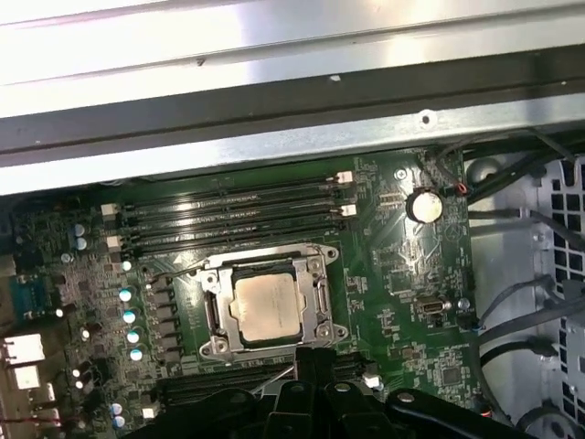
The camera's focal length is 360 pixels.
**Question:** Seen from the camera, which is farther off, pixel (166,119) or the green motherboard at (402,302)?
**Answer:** The green motherboard at (402,302)

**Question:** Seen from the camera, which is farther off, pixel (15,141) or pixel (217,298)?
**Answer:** Pixel (217,298)

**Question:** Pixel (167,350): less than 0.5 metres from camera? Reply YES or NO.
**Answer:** YES

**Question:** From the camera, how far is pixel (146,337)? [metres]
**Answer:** About 0.252 metres

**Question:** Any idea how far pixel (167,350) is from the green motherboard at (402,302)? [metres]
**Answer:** About 0.167 metres

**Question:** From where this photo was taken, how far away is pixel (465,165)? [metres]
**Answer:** About 0.265 metres

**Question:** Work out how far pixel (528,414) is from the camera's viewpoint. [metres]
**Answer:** About 0.252 metres

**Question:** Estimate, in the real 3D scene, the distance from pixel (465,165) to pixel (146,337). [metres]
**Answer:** About 0.260 metres

